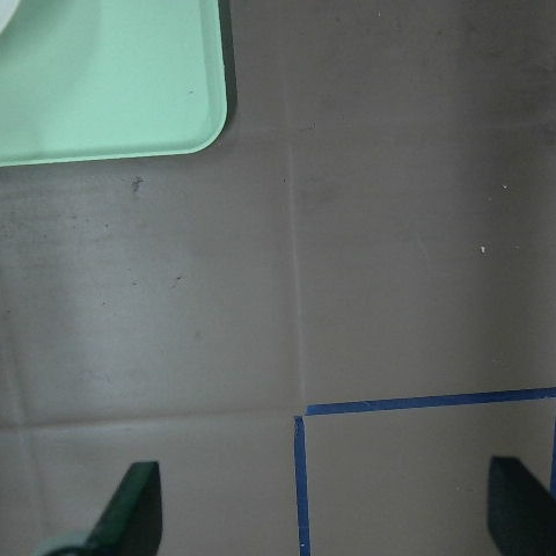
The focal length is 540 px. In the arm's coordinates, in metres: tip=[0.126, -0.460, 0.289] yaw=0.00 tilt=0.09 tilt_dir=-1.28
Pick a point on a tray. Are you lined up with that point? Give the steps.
Tray: pixel (85, 80)
Spot straight below the gripper: (289, 285)
Offset right in the image ≈ -0.148 m
Offset up in the image ≈ 0.163 m
Image right, in the arm's axes = (cos(yaw), sin(yaw)) = (cos(0.00), sin(0.00)) = (1.000, 0.000)
Image up, in the arm's axes = (-sin(yaw), cos(yaw)) = (0.000, 1.000)
Move = offset right × image right + offset up × image up = -0.148 × (1.000, 0.000) + 0.163 × (0.000, 1.000) = (-0.148, 0.163) m
Goal = tip + move = (0.126, -0.460) + (-0.148, 0.163) = (-0.022, -0.297) m
Length of the move = √((-0.148)² + 0.163²) = 0.220 m
Lined up (within 0.02 m)? 0.220 ≥ 0.02, so no
